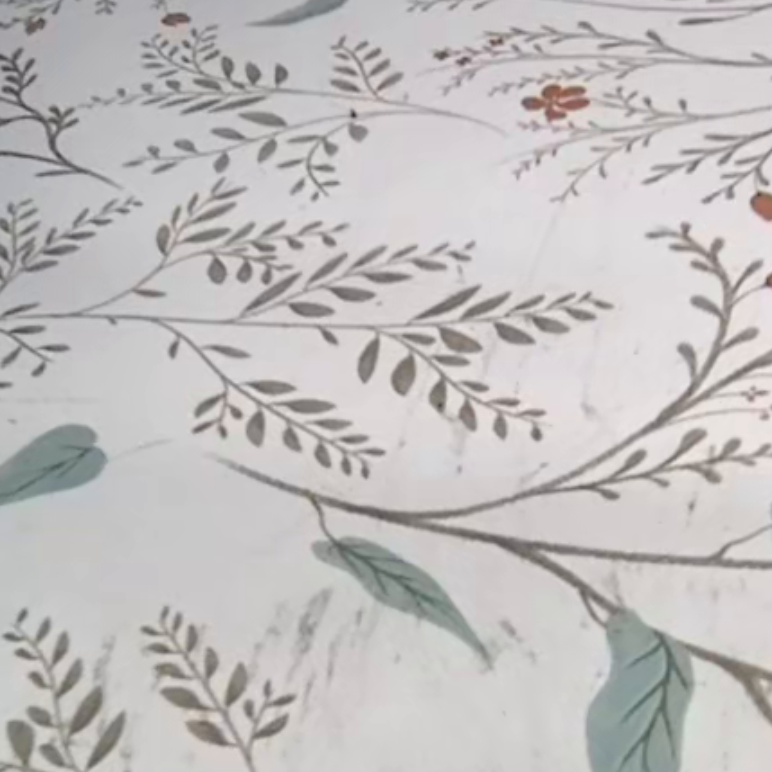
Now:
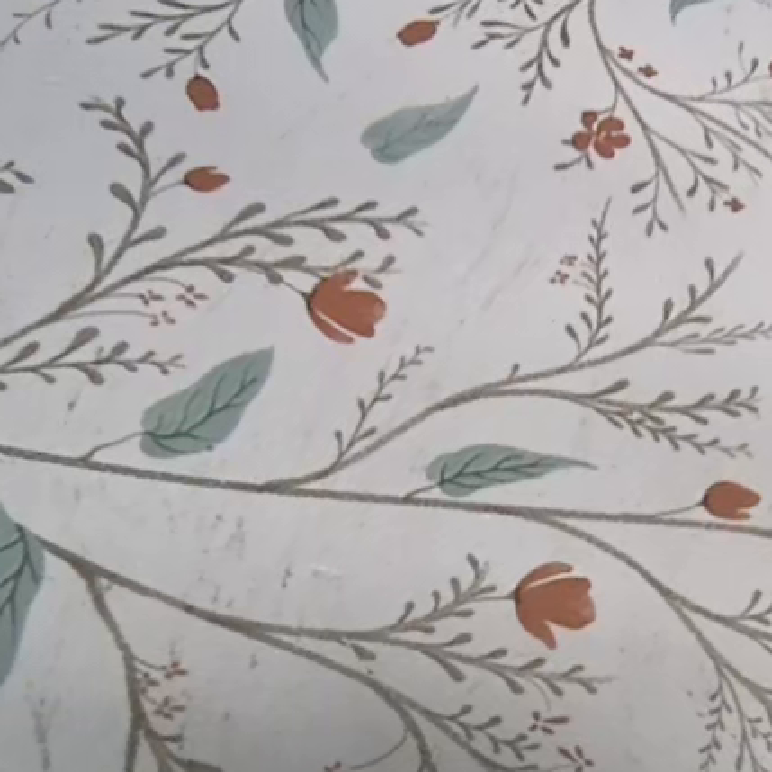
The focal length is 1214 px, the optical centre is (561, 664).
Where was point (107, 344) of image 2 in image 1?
[717, 443]
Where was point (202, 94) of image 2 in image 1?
[768, 207]
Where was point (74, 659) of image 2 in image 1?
[747, 770]
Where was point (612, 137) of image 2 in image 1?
out of view
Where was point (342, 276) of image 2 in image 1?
out of view
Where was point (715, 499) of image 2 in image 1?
out of view
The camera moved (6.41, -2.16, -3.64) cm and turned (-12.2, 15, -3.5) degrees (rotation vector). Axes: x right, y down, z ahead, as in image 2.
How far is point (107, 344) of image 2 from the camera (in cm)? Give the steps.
Same point in image 1: (717, 443)
Lens distortion: small, but non-square pixels can throw off triangulation
Estimated depth ≈ 23.3 cm
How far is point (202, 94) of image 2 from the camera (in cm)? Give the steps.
Same point in image 1: (768, 207)
Lens distortion: small, but non-square pixels can throw off triangulation
Estimated depth ≈ 26.2 cm
